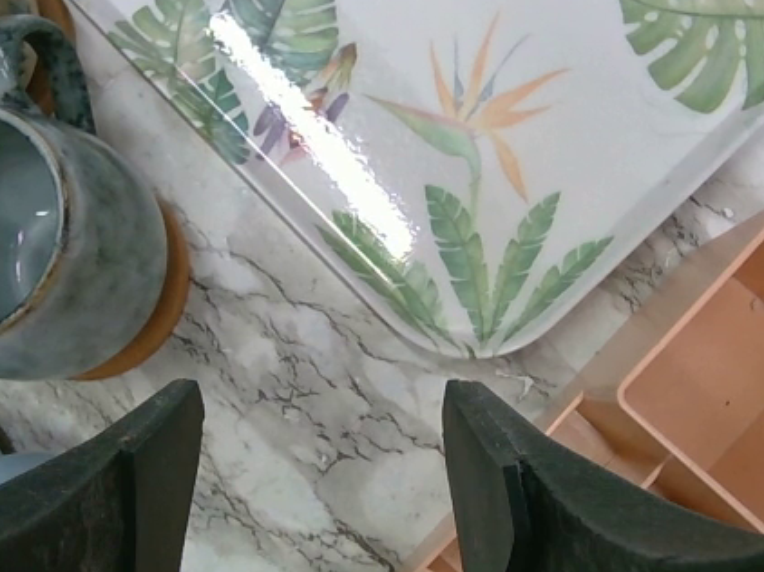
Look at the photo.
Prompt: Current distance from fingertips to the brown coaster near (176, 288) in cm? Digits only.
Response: 16.6

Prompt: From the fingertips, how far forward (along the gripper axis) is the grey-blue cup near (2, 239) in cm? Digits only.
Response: 12.7

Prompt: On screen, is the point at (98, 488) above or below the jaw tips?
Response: below

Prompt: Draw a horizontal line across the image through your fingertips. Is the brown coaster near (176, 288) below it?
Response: no

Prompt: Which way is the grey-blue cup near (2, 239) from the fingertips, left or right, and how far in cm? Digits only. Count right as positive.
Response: -13.5

